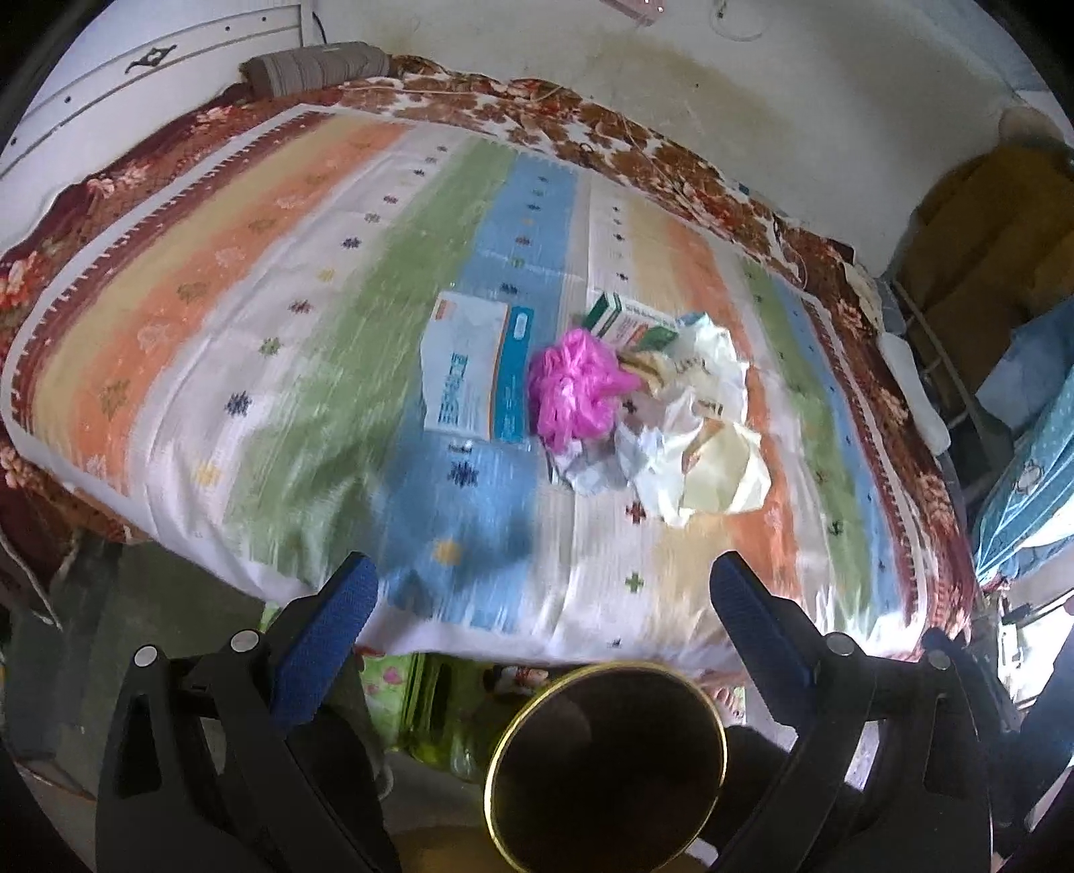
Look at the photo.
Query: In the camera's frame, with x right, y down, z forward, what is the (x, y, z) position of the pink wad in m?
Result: (0.026, -0.055, 0.321)
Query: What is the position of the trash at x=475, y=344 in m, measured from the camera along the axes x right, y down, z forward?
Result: (-0.063, -0.093, 0.373)
